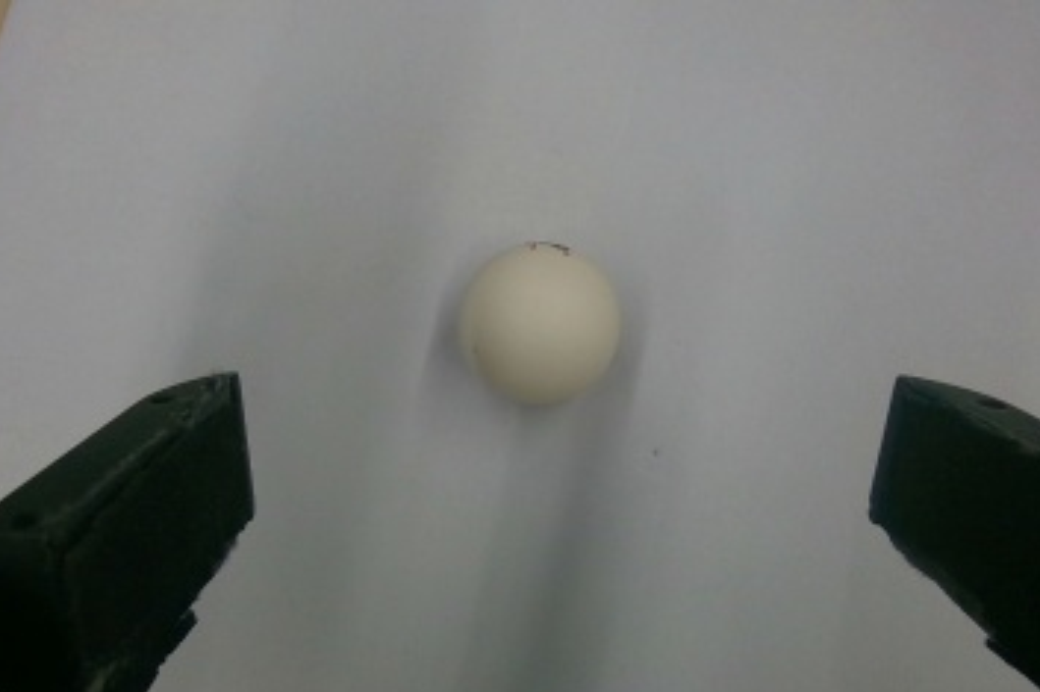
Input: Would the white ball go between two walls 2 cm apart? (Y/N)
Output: N
